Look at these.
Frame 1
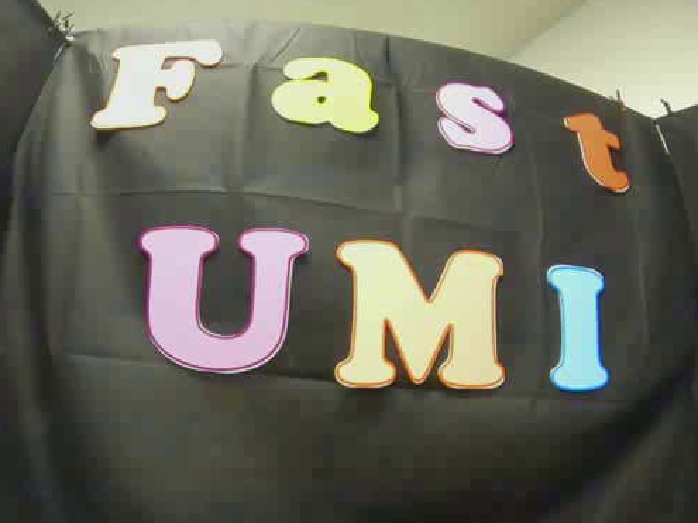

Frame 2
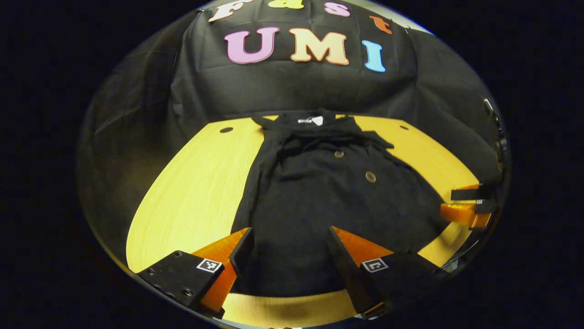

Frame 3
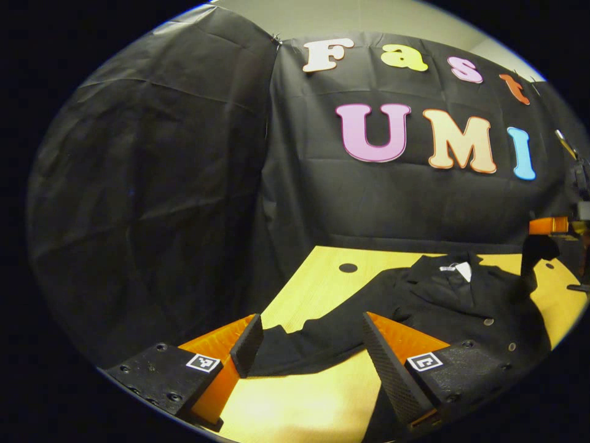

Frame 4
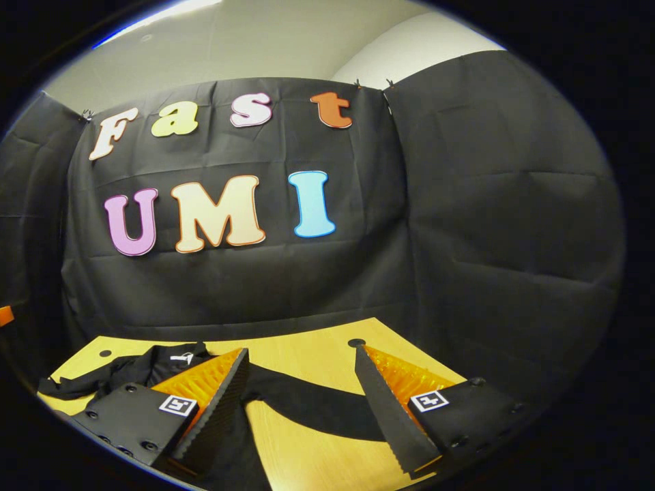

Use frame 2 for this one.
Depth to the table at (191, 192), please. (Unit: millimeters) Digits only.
218
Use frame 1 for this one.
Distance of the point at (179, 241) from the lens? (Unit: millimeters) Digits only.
765
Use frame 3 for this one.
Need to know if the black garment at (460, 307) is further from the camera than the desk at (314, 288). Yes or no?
no
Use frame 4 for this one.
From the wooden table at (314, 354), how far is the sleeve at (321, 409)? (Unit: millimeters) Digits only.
220
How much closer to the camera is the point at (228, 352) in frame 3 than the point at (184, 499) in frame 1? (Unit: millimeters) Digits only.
546
